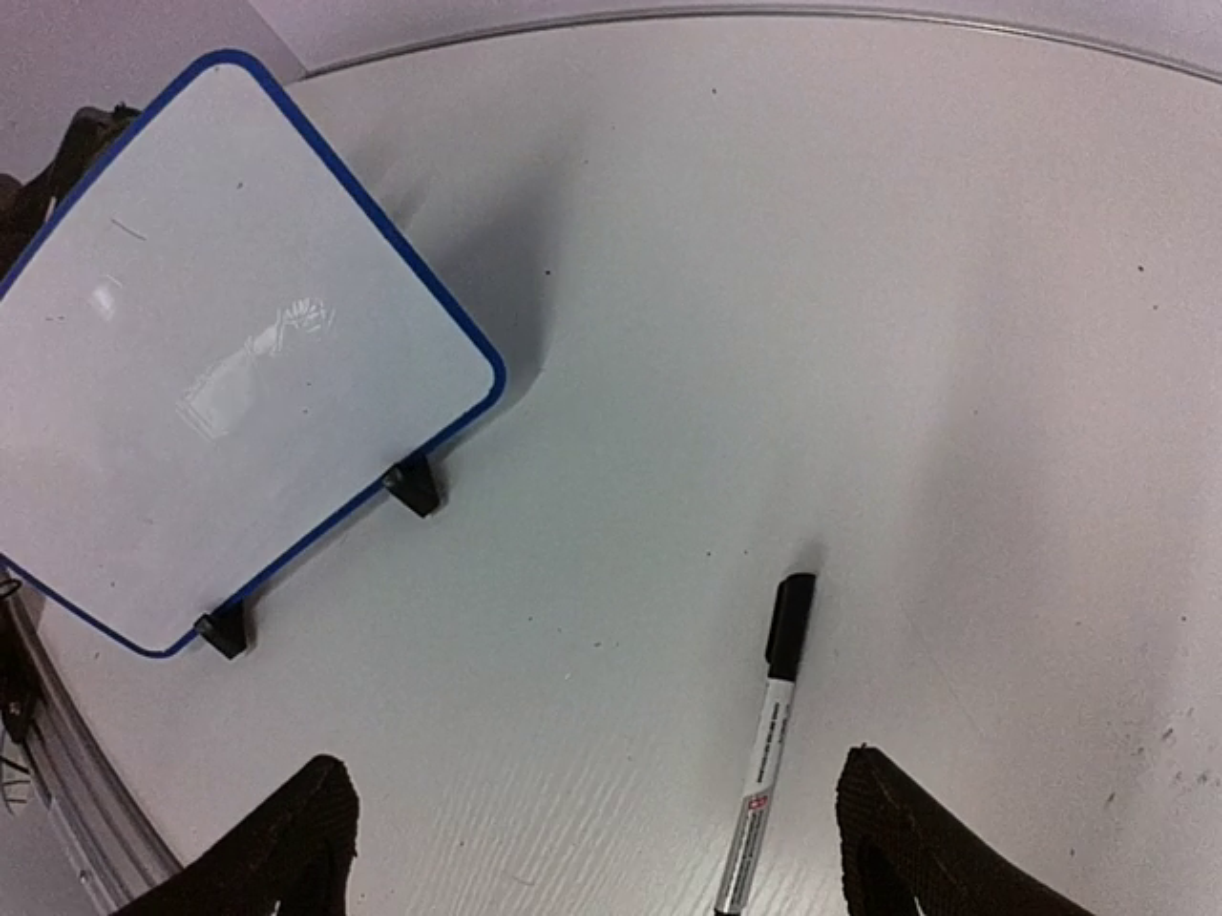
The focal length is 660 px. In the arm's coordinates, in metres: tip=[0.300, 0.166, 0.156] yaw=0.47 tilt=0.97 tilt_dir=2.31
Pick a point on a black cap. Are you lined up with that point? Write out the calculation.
Black cap: pixel (795, 592)
Spot straight below the gripper: (750, 766)
Offset right in the picture ≈ 0.023 m
Offset up in the picture ≈ 0.066 m
Picture right, in the arm's axes = (cos(yaw), sin(yaw)) = (cos(0.47), sin(0.47)) = (0.892, 0.453)
Picture up, in the arm's axes = (-sin(yaw), cos(yaw)) = (-0.453, 0.892)
Move = offset right · picture right + offset up · picture up = 0.023 · (0.892, 0.453) + 0.066 · (-0.453, 0.892) = (-0.009, 0.069) m
New position = tip + move = (0.300, 0.166) + (-0.009, 0.069) = (0.291, 0.235) m
Length of the move = √((-0.009)² + 0.069²) = 0.070 m
Lined up (within 0.02 m)? 0.070 ≥ 0.02, so no
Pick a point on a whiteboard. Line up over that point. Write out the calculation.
Whiteboard: pixel (231, 344)
Spot straight below the gripper: (750, 766)
Offset right in the picture ≈ -0.182 m
Offset up in the picture ≈ 0.162 m
Picture right, in the arm's axes = (cos(yaw), sin(yaw)) = (cos(0.47), sin(0.47)) = (0.892, 0.453)
Picture up, in the arm's axes = (-sin(yaw), cos(yaw)) = (-0.453, 0.892)
Move = offset right · picture right + offset up · picture up = -0.182 · (0.892, 0.453) + 0.162 · (-0.453, 0.892) = (-0.236, 0.062) m
New position = tip + move = (0.300, 0.166) + (-0.236, 0.062) = (0.064, 0.228) m
Length of the move = √((-0.236)² + 0.062²) = 0.244 m
Already lined up (within 0.02 m)? 0.244 ≥ 0.02, so no
